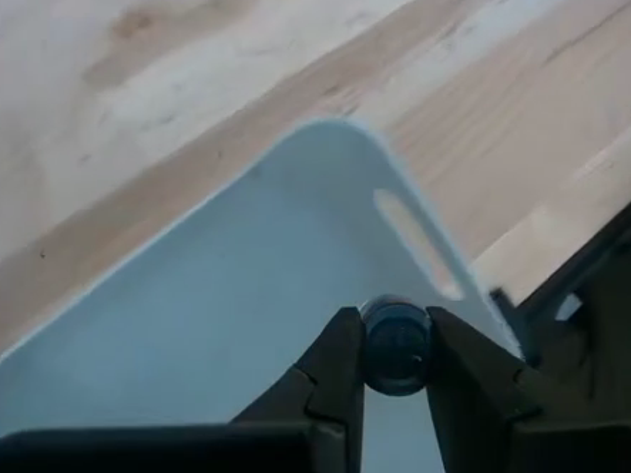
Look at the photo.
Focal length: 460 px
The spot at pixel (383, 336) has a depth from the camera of 0.092 metres.
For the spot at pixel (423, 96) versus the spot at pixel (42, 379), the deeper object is the spot at pixel (423, 96).
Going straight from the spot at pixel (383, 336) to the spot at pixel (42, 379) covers 0.176 metres.
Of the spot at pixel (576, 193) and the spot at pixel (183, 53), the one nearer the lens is the spot at pixel (183, 53).
